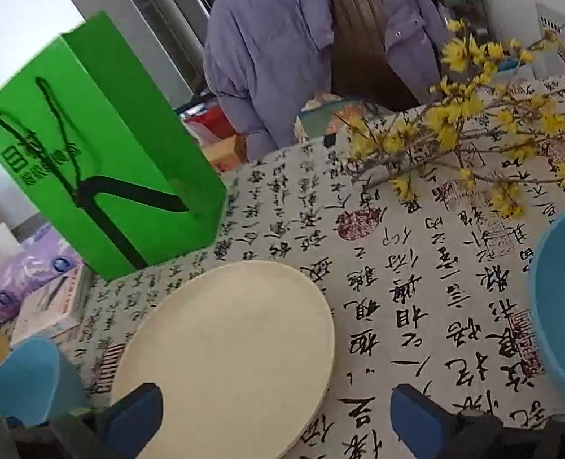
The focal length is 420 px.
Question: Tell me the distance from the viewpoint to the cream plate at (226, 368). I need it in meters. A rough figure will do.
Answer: 0.31 m, roughly.

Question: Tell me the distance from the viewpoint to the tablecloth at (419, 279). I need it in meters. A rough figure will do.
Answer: 0.30 m, roughly.

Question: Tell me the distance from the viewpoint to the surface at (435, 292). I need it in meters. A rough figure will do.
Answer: 0.28 m, roughly.

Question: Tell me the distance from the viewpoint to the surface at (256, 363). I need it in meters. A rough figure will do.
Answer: 0.30 m, roughly.

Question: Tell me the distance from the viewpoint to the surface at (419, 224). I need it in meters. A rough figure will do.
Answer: 0.34 m, roughly.

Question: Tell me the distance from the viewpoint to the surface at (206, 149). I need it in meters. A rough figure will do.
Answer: 1.18 m, roughly.

